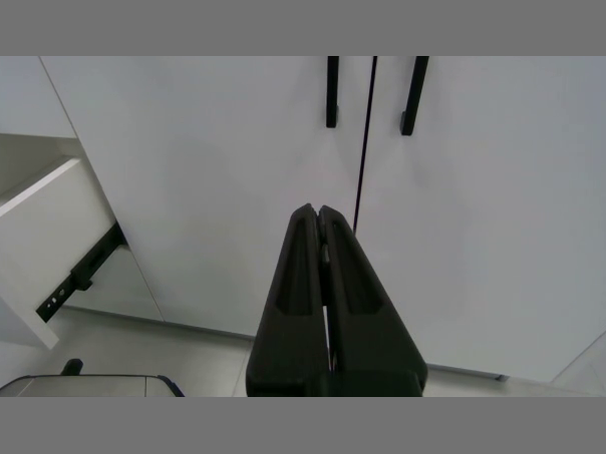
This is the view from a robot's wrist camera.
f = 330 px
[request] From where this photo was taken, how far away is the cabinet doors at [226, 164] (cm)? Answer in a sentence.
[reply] From where the picture was taken, the cabinet doors at [226, 164] are about 42.1 centimetres away.
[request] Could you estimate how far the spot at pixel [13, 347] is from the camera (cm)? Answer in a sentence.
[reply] The depth of the spot at pixel [13, 347] is 76.2 centimetres.
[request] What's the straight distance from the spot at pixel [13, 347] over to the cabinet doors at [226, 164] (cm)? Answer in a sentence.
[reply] The straight-line distance between the spot at pixel [13, 347] and the cabinet doors at [226, 164] is 78.7 centimetres.
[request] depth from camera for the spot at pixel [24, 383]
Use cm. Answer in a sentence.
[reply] The spot at pixel [24, 383] is at a depth of 49.4 centimetres.
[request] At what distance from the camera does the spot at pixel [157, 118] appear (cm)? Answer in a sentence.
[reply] Seen from the camera, the spot at pixel [157, 118] lies at a depth of 39.4 centimetres.
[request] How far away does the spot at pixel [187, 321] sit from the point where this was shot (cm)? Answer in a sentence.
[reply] The camera sees the spot at pixel [187, 321] at a depth of 71.3 centimetres.
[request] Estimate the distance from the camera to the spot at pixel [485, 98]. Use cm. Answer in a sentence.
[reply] By my estimate, the spot at pixel [485, 98] is 32.1 centimetres from the camera.
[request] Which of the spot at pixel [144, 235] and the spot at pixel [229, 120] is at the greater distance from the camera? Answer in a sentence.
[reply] Comparing the spot at pixel [229, 120] and the spot at pixel [144, 235], the more distant object is the spot at pixel [144, 235].
